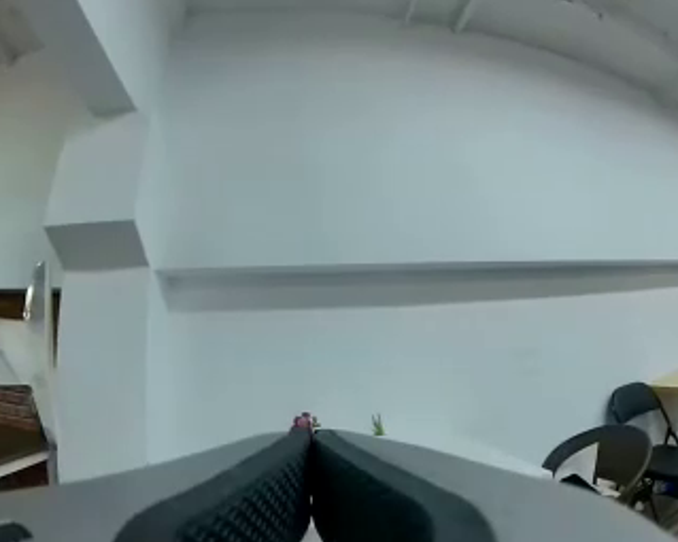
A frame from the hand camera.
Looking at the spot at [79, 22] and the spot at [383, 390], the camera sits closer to the spot at [79, 22].
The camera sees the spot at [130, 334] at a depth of 1.09 m.
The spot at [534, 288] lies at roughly 1.63 m from the camera.
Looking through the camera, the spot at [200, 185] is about 1.29 m away.
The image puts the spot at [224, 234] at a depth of 1.26 m.
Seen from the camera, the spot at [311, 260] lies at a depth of 1.29 m.
